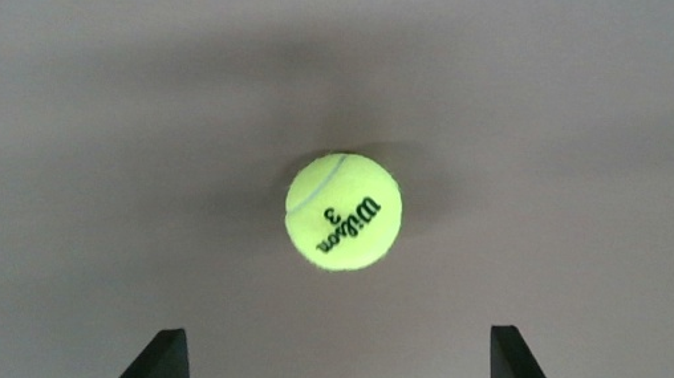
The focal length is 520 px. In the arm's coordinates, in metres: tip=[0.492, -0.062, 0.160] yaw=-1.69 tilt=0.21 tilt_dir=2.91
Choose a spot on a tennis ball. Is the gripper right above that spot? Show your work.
Tennis ball: pixel (345, 200)
Spot straight below the gripper: (355, 194)
Offset right in the picture ≈ -0.005 m
Offset up in the picture ≈ -0.003 m
Picture right, in the arm's axes = (cos(yaw), sin(yaw)) = (cos(-1.69), sin(-1.69)) = (-0.119, -0.993)
Picture up, in the arm's axes = (-sin(yaw), cos(yaw)) = (0.993, -0.119)
Move = offset right · picture right + offset up · picture up = -0.005 · (-0.119, -0.993) + (-0.003) · (0.993, -0.119) = (-0.002, 0.005) m
Target = tip + move = (0.492, -0.062) + (-0.002, 0.005) = (0.490, -0.057) m
Length of the move = √((-0.002)² + 0.005²) = 0.005 m
Lined up (within 0.02 m)? 0.005 < 0.02, so yes
